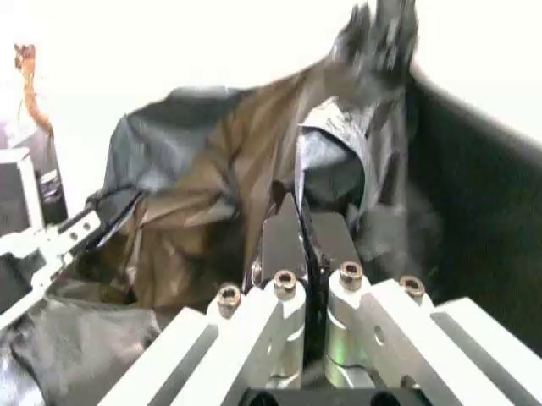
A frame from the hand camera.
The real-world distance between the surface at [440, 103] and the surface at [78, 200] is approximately 28.8 inches.
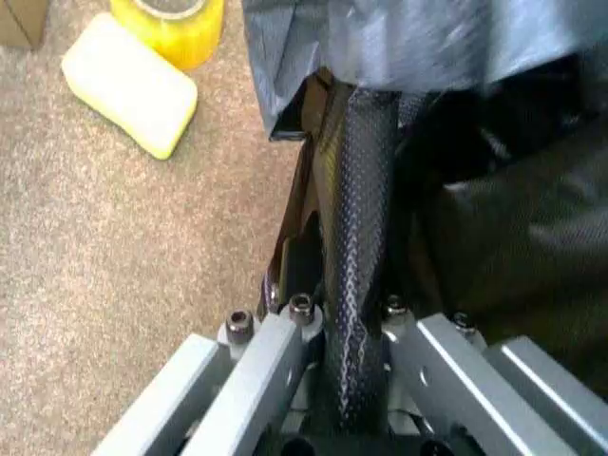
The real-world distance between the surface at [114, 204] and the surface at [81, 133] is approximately 2.5 inches.
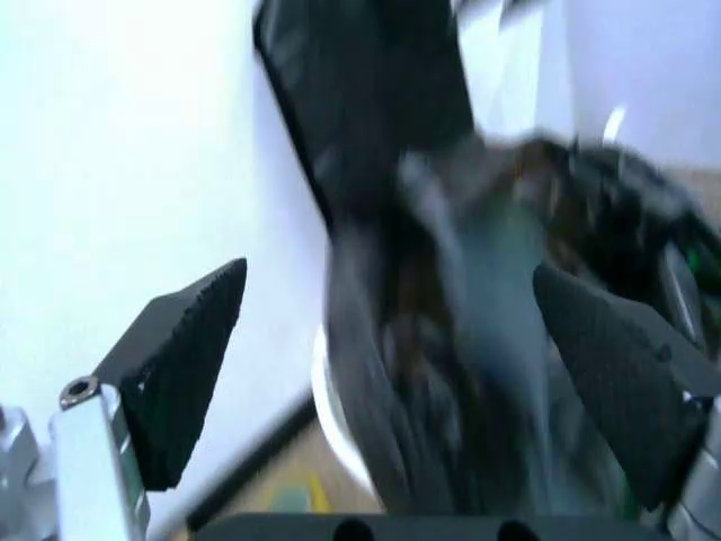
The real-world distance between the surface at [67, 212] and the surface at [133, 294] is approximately 4.1 inches.
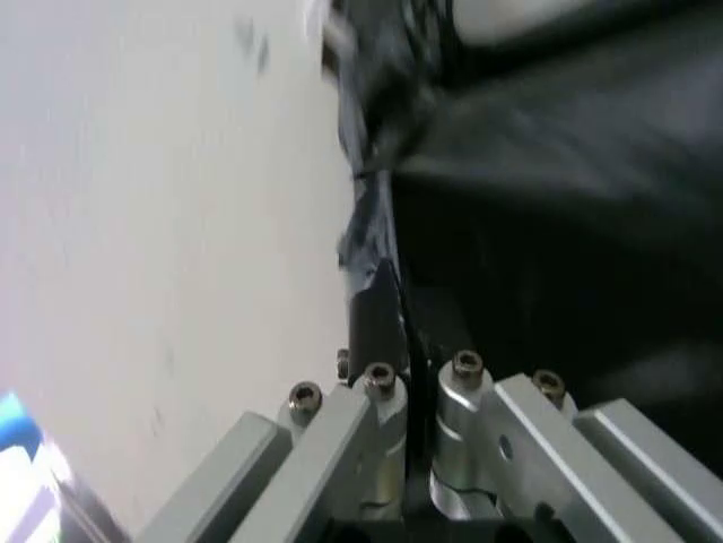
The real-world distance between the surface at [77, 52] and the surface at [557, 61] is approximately 14.8 inches.
